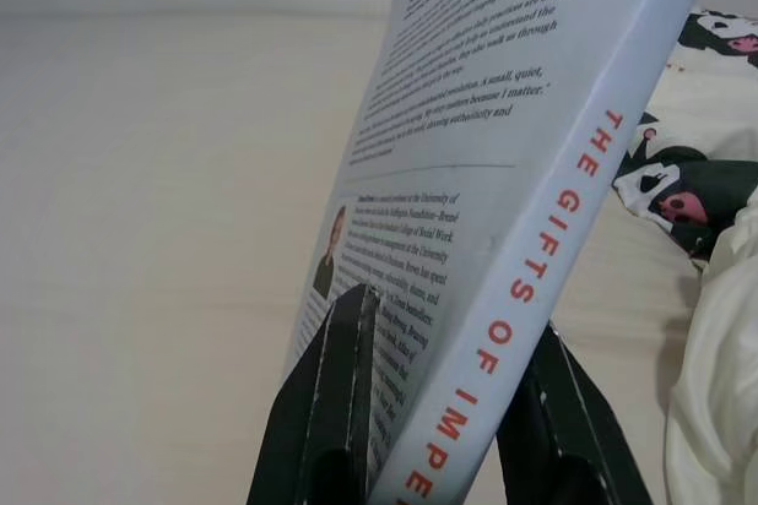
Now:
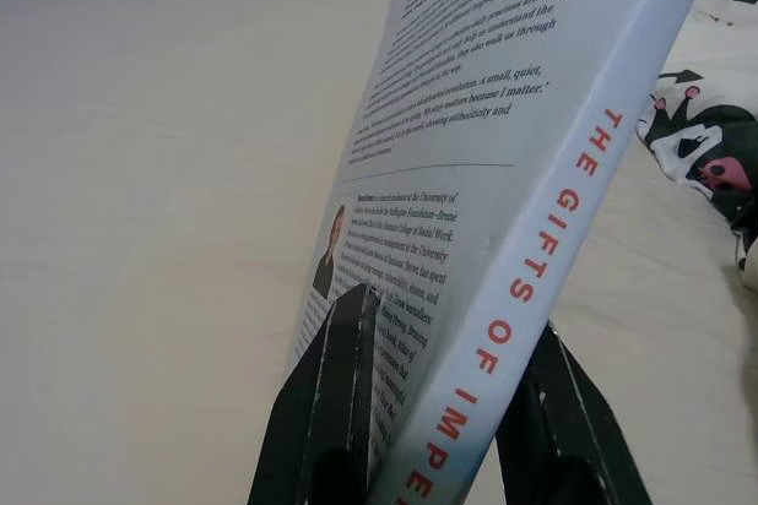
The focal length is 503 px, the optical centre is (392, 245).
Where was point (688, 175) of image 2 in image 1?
[650, 208]
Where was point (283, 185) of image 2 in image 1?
[273, 228]
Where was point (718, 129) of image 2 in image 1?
[675, 167]
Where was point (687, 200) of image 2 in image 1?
[647, 234]
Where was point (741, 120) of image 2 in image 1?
[695, 160]
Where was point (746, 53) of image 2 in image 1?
[697, 97]
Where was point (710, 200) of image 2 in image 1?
[670, 233]
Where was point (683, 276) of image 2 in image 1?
[646, 305]
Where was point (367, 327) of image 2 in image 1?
on the gripper
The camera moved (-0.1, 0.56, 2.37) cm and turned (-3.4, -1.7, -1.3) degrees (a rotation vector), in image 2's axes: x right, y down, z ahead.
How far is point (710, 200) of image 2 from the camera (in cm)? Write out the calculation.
Same point in image 1: (670, 233)
Lens distortion: small
Without the rotation = (670, 233) rotated by (3.4, 1.7, 1.3) degrees = (691, 209)
Shift in x = 691 - 710 = -19 px
Pixels from centre = 691 - 392 = 299 px
Depth = (focal length × move right - pixels from centre × move ahead) / shift = (503 × (-0.1) - 299 × 2.37) / (-19) = (-50.3 - 708.63) / (-19) = -758.93 / (-19) = 39.9 cm
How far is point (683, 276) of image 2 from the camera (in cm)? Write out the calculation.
Same point in image 1: (646, 305)
Lens distortion: small
Without the rotation = (646, 305) rotated by (3.4, 1.7, 1.3) degrees = (662, 282)
Shift in x = 662 - 683 = -21 px
Pixels from centre = 662 - 392 = 270 px
Depth = (focal length × move right - pixels from centre × move ahead) / shift = (503 × (-0.1) - 270 × 2.37) / (-21) = (-50.3 - 639.9) / (-21) = -690.2 / (-21) = 32.9 cm
